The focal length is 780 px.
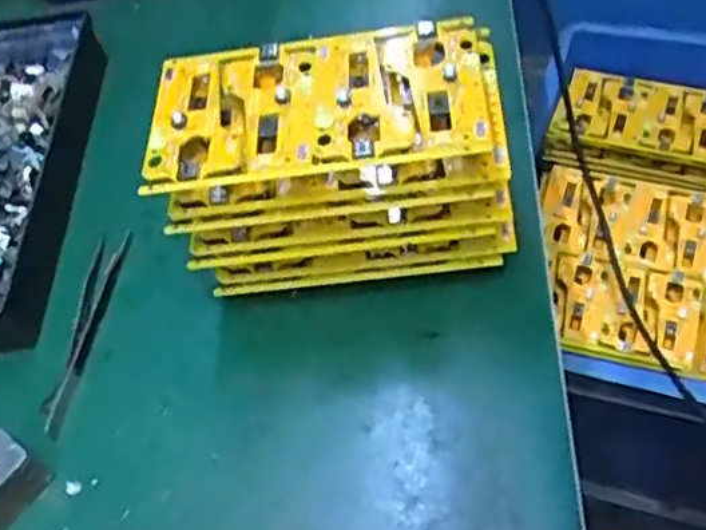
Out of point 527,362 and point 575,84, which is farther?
point 575,84

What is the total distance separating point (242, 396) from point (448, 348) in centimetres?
9.9

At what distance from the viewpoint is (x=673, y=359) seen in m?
0.590

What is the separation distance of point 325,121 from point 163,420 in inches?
6.33

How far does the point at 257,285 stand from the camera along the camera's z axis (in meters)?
0.380

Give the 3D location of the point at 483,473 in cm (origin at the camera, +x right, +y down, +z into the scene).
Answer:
(5.6, 8.9, 33.2)

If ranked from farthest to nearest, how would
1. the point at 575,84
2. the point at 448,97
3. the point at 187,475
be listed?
the point at 575,84
the point at 187,475
the point at 448,97

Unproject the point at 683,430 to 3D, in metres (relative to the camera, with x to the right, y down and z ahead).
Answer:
(0.271, 0.135, 0.630)

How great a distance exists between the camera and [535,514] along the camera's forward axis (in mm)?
318

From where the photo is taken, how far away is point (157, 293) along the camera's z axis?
0.411 meters

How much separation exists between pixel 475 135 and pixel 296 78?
86 millimetres

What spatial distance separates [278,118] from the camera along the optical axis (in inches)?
12.82

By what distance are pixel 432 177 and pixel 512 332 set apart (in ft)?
0.298

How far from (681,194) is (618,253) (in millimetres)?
85

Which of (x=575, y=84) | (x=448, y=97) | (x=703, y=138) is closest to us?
(x=448, y=97)

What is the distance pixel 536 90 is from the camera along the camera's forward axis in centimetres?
66.4

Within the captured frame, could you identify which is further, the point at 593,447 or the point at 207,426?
the point at 593,447

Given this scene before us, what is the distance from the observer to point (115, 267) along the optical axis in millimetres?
424

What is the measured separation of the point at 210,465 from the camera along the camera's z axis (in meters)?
0.350

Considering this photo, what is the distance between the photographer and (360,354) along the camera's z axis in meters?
0.369

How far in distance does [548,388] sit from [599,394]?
30.6cm

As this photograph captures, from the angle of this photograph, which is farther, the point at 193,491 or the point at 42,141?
the point at 42,141

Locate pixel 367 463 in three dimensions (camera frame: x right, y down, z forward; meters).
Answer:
(0.006, 0.087, 0.341)
